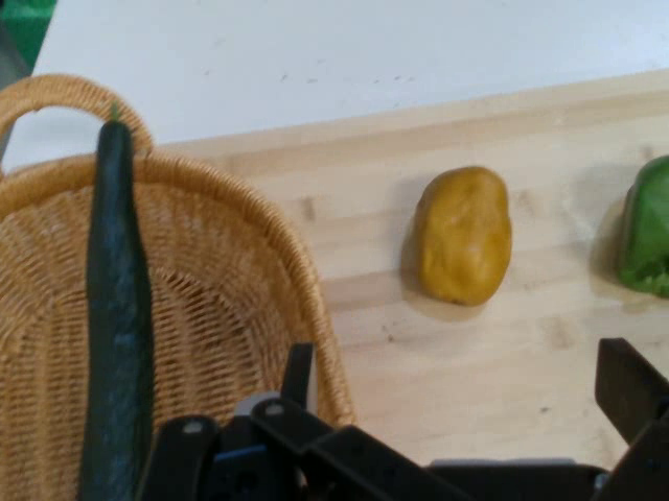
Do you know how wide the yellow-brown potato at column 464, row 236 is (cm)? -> 6.0cm.
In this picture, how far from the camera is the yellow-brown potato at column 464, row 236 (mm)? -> 378mm.
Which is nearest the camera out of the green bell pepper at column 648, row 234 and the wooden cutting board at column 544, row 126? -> The green bell pepper.
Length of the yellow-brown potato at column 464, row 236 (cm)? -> 9.0cm.
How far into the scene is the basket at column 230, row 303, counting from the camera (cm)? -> 41.2cm.
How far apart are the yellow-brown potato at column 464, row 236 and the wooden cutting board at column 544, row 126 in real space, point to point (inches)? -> 6.3in.
